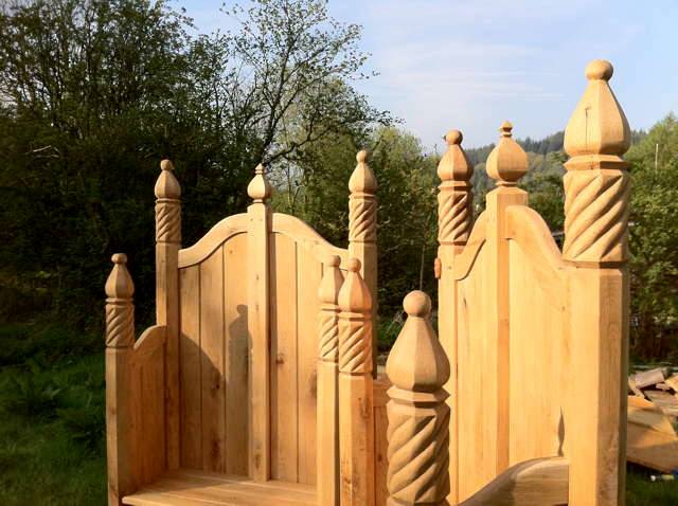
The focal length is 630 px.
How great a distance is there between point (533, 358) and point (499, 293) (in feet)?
0.97

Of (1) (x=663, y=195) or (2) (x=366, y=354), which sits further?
(1) (x=663, y=195)

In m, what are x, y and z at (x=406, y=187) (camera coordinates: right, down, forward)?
(1.13, -1.10, 10.66)

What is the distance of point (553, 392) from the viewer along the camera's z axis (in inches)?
72.2

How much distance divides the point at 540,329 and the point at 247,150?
7697 millimetres

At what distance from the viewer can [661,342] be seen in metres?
9.08

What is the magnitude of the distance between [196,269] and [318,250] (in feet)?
2.85

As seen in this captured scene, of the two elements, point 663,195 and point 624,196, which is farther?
point 663,195

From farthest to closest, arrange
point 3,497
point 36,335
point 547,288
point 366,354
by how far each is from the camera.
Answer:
point 36,335 → point 3,497 → point 366,354 → point 547,288

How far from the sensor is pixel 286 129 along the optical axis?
424 inches

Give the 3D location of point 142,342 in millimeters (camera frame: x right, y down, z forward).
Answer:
(-1137, 518, 3658)

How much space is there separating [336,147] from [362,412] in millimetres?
8406

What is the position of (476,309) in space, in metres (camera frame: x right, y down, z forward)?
(0.54, 0.22, 2.47)

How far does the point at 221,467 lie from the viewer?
3801 millimetres

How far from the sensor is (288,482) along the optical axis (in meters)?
3.59

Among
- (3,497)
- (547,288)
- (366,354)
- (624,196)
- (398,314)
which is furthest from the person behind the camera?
(398,314)

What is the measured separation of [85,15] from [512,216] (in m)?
8.64

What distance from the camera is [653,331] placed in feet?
29.8

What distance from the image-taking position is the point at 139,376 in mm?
3615

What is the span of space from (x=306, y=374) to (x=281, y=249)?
0.71 metres

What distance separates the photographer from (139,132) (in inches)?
331

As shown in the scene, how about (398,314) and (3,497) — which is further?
(398,314)

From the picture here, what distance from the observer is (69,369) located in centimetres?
695
